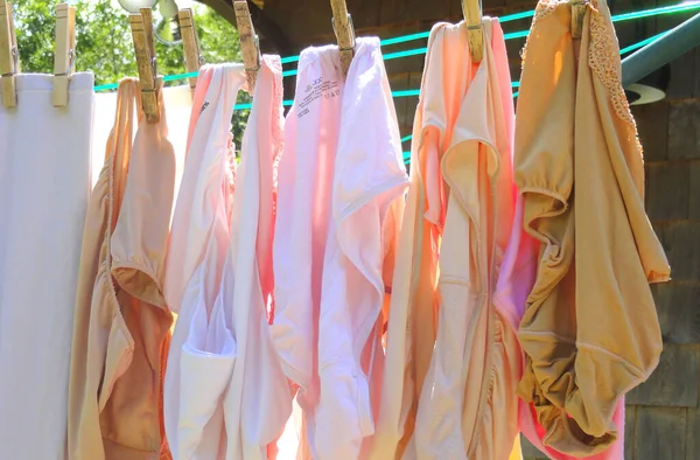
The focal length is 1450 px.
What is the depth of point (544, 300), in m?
0.880
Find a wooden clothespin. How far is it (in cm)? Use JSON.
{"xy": [146, 62], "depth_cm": 100.1}
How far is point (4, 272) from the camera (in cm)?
101.8
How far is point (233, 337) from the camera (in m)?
0.933
